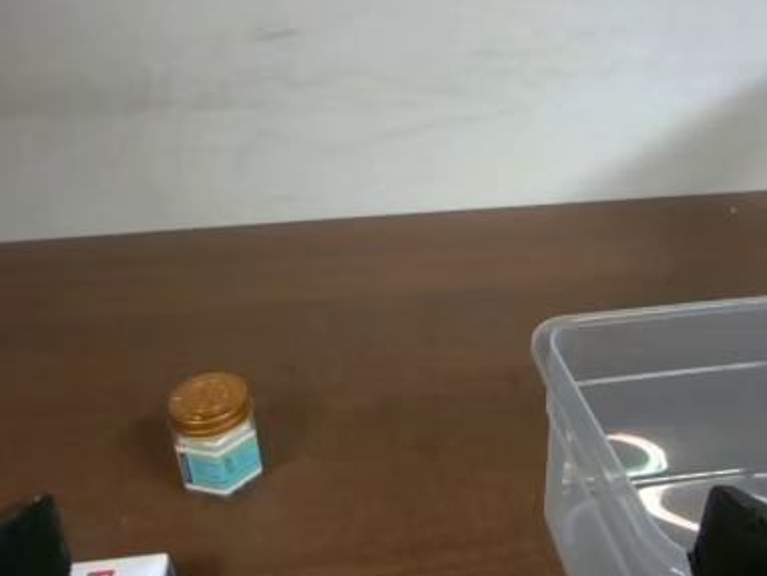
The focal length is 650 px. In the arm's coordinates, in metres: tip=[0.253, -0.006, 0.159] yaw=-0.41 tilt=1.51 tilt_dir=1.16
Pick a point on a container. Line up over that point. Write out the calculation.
Container: at (209, 404)
Going straight down, the gripper lands: below the picture
Error right in the picture ≈ -0.086 m
Error up in the picture ≈ 0.176 m
Picture right, in the arm's axes = (cos(yaw), sin(yaw)) = (cos(-0.41), sin(-0.41)) = (0.917, -0.399)
Picture up, in the arm's axes = (-sin(yaw), cos(yaw)) = (0.399, 0.917)
Move = error right × picture right + error up × picture up = -0.086 × (0.917, -0.399) + 0.176 × (0.399, 0.917) = (-0.009, 0.196) m
New position = tip + move = (0.253, -0.006) + (-0.009, 0.196) = (0.244, 0.190) m
Length of the move = √((-0.009)² + 0.196²) = 0.196 m
Lined up before moving (within 0.02 m)? 0.196 ≥ 0.02, so no
